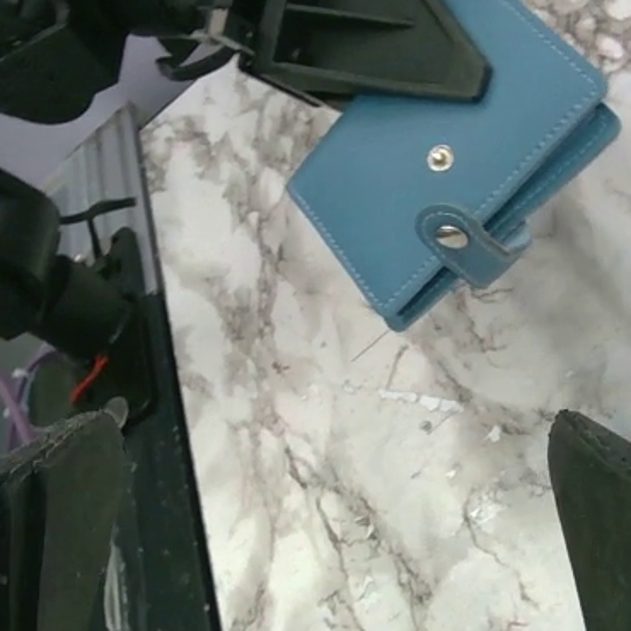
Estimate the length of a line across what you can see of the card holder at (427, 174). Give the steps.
True span ≈ 10.2 cm
Edge pixels: (353, 278), (554, 34)
Apparent span = √((554 - 353)² + (278 - 34)²) = 316 px
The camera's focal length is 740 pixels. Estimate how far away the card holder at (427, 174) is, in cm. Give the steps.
Distance = focal length × true span / apparent span = 740 × 10.2 / 316 = 23.9 cm
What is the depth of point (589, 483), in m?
0.12
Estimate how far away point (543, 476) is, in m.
0.32
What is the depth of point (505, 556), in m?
0.32
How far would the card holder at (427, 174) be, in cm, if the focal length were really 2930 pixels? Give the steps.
Distance = focal length × true span / apparent span = 2930 × 10.2 / 316 = 94.6 cm
